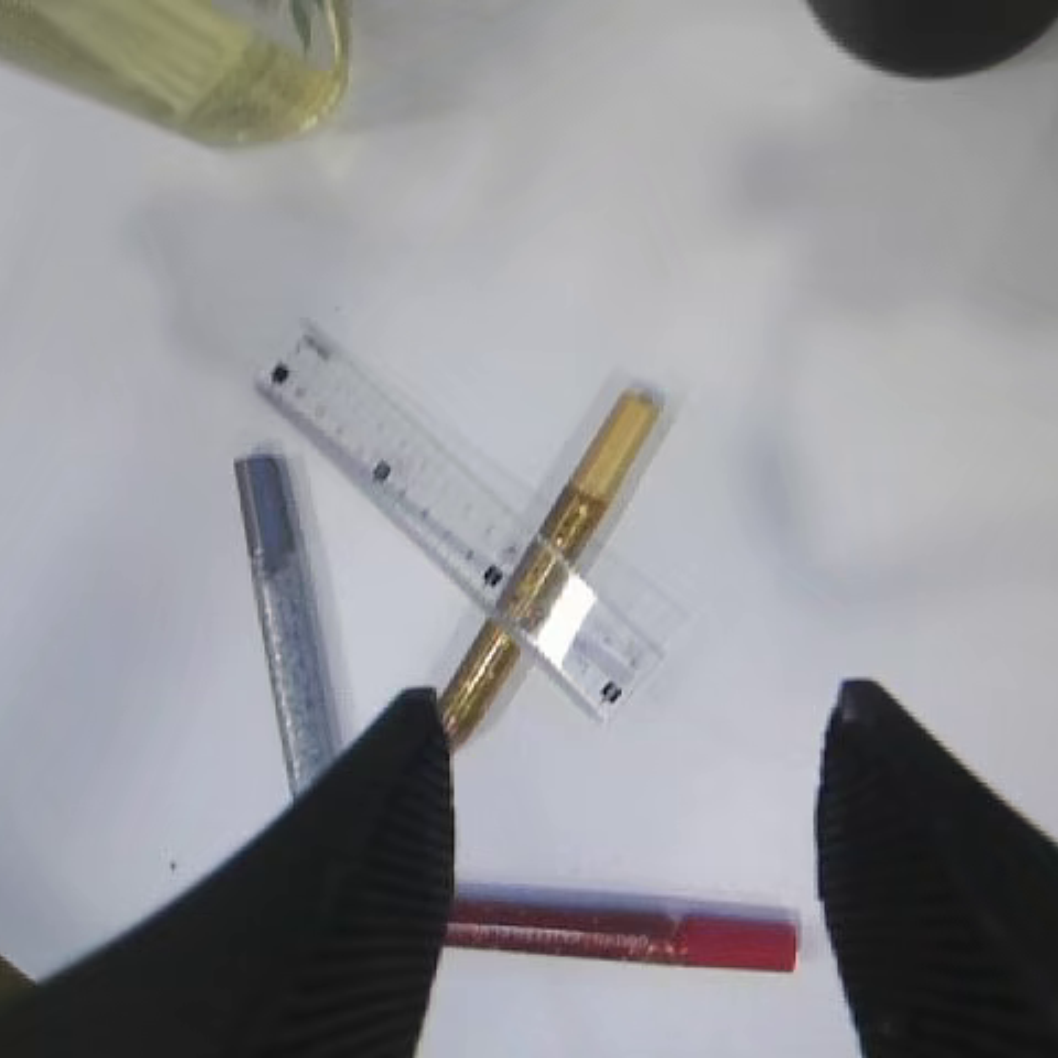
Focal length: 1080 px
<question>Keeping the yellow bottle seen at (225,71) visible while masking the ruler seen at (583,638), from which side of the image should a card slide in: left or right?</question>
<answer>Right</answer>
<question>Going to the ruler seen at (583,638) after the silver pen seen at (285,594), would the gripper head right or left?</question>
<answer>Right</answer>
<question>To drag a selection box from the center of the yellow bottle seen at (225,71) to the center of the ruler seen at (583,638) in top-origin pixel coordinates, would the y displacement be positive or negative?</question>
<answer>Positive</answer>
